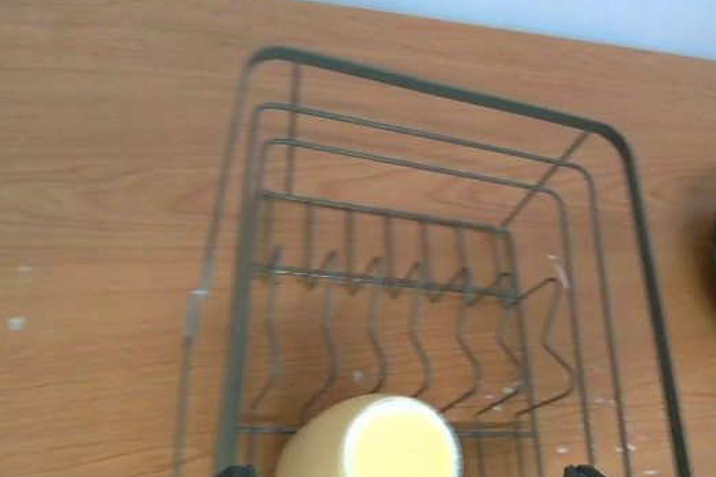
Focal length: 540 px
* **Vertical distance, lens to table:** 35.4 cm.
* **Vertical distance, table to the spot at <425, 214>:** 0.0 cm.
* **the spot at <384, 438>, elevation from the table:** 11.9 cm.
